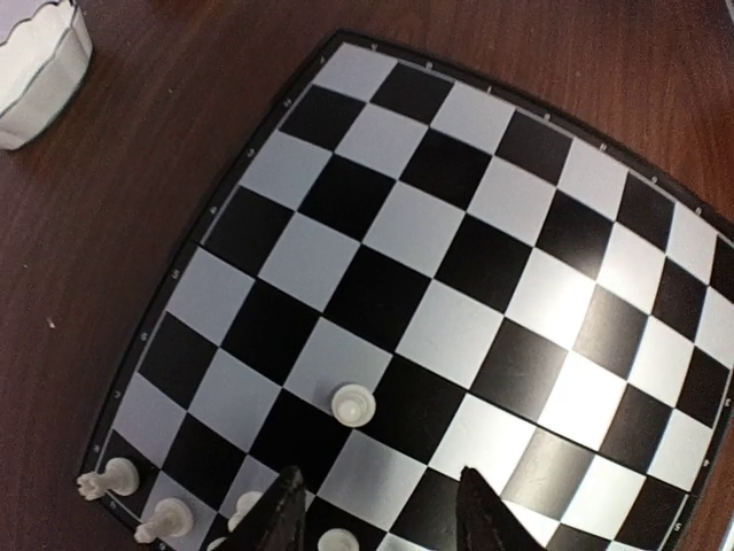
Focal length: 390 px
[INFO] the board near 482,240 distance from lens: 6 inches.
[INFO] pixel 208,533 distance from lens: 5 inches.
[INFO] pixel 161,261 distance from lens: 7 inches.
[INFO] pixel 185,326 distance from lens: 6 inches.
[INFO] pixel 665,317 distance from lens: 6 inches.
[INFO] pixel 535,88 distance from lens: 7 inches.
